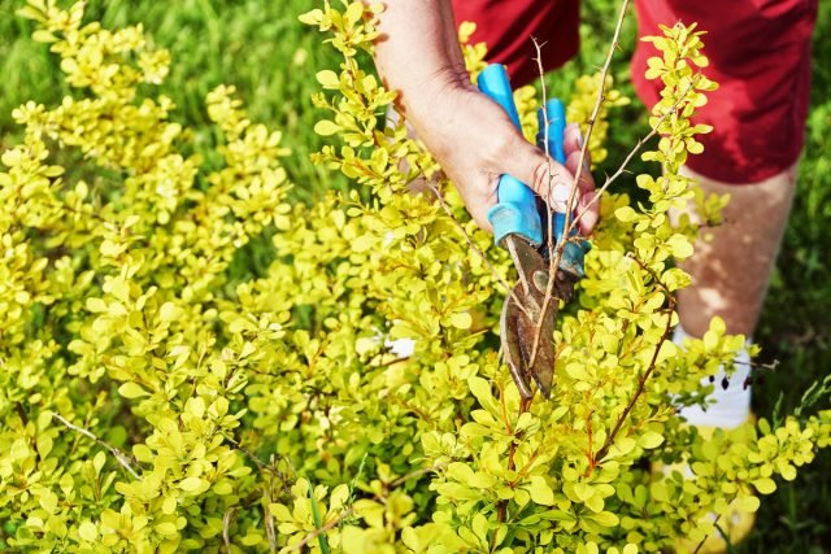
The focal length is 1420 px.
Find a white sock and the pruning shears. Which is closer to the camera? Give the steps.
White sock: at (721, 397), depth: about 112.3 cm
Pruning shears: at (530, 251), depth: about 81.8 cm
Compare the depths: 81.8 < 112.3
Closer: pruning shears
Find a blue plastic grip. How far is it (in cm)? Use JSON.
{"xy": [509, 187], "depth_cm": 84.4}
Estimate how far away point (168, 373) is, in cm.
83.1
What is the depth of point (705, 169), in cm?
107.8
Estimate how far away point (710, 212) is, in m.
0.96
